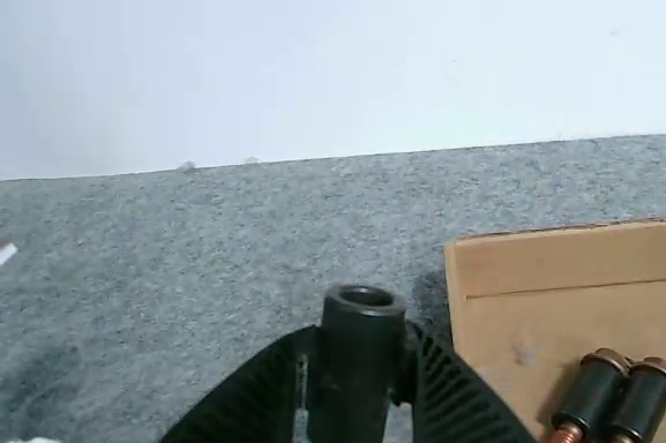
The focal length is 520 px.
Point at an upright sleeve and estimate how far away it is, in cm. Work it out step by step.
Location: (352, 382)
Edges: (307, 363), (401, 378)
Span in pixels = √((401 − 307)² + (378 − 363)²) = 95 px
Real span ≈ 2.2 cm
Depth = focal length × real span ÷ span in pixels = 520 × 2.2 ÷ 95 = 12.0 cm
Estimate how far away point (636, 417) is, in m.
0.211
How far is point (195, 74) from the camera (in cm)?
43.3
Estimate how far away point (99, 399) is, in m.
0.268
